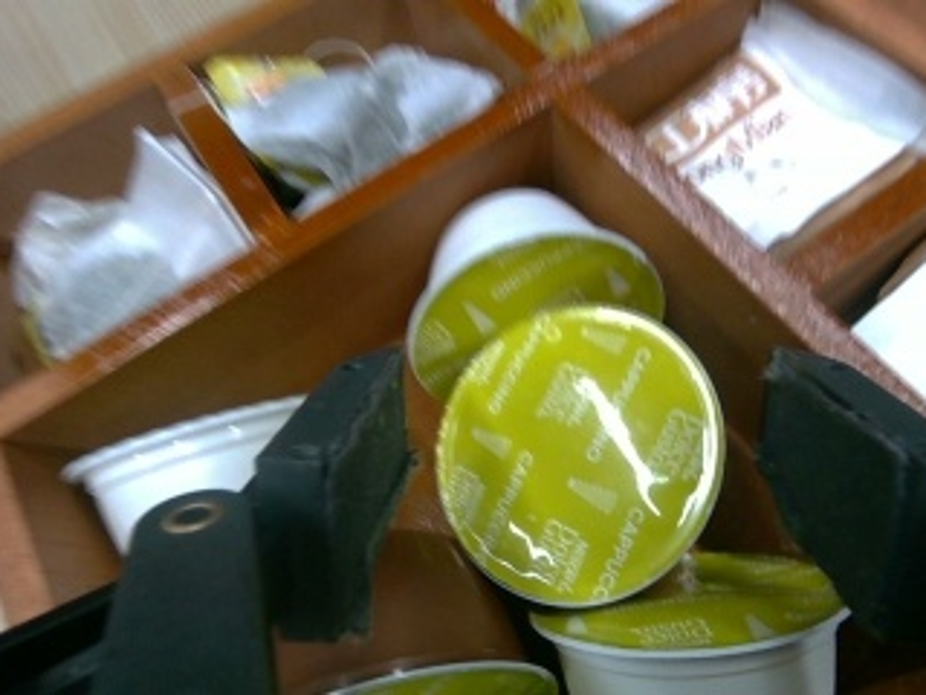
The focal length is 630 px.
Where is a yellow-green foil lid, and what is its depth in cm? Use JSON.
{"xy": [580, 450], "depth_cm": 10.6}
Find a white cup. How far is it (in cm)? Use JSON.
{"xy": [177, 464], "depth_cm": 10.2}
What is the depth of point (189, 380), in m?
0.123
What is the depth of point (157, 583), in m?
0.053
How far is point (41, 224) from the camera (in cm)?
14.2
